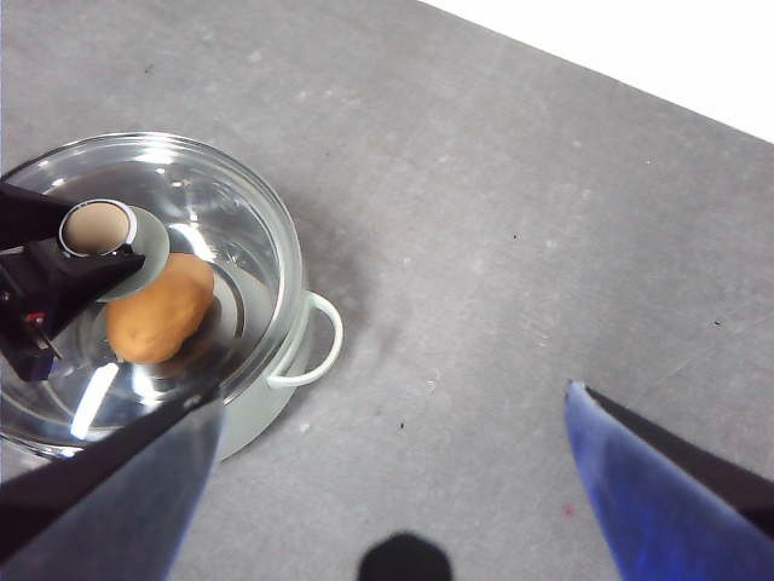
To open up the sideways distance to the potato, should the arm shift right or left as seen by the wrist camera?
Right.
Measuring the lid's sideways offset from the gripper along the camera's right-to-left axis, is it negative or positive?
Positive.
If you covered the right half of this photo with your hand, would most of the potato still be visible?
Yes.
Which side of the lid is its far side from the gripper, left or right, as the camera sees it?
Left.
